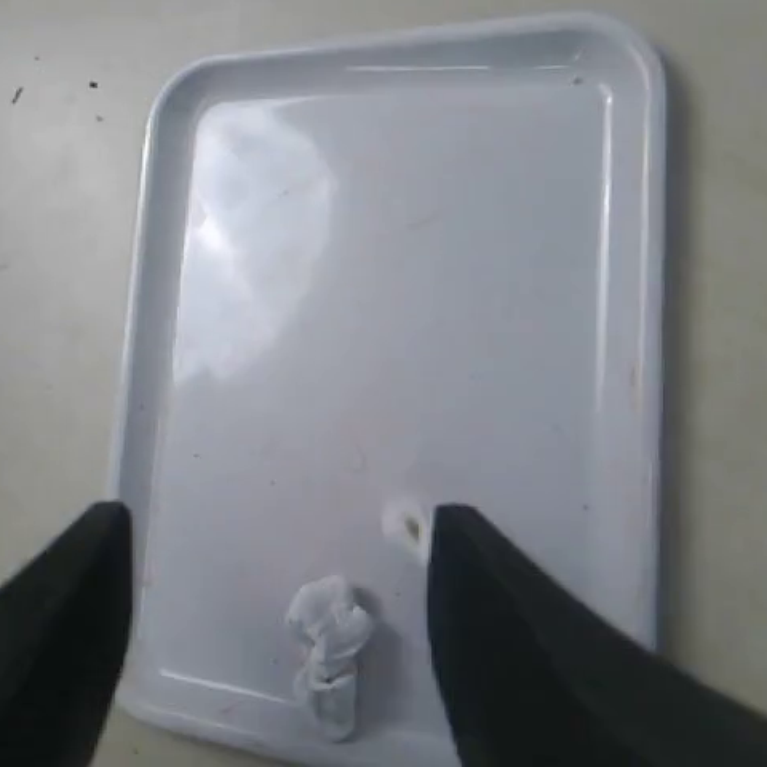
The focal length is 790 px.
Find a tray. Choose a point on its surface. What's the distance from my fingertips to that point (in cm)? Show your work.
Where the fingertips would meet: pixel (283, 560), depth ≈ 12.0 cm
Tray: pixel (397, 294), depth ≈ 29.0 cm
Ahead = object depth − fingertip depth = 29.0 − 12.0 = 17.0 cm
Right of the fingertips ≈ 4.1 cm
Down from the fingertips ≈ -5.3 cm
Straight-line distance = √(ahead² + right² + down²) = √(17.0² + 4.1² + (-5.3)²) = 18.3 cm
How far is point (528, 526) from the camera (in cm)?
26.2
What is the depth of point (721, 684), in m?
0.238
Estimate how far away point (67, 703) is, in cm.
8.9
